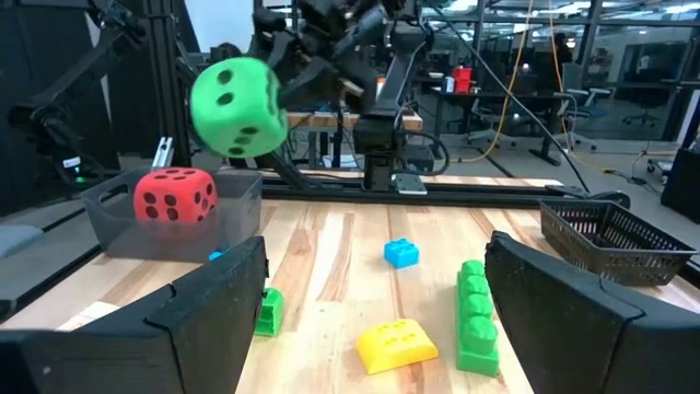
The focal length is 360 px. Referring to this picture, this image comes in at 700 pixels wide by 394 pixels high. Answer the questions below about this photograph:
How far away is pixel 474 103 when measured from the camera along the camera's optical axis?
3.841m

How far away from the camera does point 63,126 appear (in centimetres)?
63.6

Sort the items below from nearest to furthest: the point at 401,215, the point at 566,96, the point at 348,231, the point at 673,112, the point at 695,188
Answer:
1. the point at 348,231
2. the point at 401,215
3. the point at 695,188
4. the point at 566,96
5. the point at 673,112

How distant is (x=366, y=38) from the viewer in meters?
0.446

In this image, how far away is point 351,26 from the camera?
422mm

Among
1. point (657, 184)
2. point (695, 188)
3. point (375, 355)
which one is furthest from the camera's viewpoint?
point (657, 184)

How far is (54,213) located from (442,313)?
308.7cm

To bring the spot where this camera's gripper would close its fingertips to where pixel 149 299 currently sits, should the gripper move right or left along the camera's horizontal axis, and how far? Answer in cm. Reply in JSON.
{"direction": "left", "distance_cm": 4.8}

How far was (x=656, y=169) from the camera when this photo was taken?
132.25 inches

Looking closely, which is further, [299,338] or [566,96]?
[566,96]

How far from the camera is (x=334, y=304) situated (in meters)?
0.368

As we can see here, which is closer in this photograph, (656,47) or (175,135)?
(175,135)

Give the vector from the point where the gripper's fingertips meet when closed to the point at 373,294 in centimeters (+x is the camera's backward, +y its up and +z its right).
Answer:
(-27.6, -9.2, 1.7)

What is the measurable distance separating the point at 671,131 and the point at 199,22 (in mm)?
5658

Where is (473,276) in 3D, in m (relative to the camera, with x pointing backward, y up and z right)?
(-0.355, -0.083, 0.126)

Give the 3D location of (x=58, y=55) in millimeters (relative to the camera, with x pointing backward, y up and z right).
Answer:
(-2522, 991, -2080)

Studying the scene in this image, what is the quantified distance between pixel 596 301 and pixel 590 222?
0.563 metres

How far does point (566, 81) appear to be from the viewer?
13.183 ft

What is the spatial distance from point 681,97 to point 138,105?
614.3 cm

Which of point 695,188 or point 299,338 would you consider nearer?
point 299,338

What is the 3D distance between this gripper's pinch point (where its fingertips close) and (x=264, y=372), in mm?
235

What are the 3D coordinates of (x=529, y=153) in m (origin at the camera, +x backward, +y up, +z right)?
(-4.153, 0.465, 2.141)

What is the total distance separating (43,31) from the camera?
2.402 meters

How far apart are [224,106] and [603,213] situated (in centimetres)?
54.2

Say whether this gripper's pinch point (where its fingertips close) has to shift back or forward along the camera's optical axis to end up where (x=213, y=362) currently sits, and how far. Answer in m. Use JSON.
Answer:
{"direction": "back", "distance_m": 0.037}

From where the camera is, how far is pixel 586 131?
450.4cm

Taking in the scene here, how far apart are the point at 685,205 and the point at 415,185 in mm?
3157
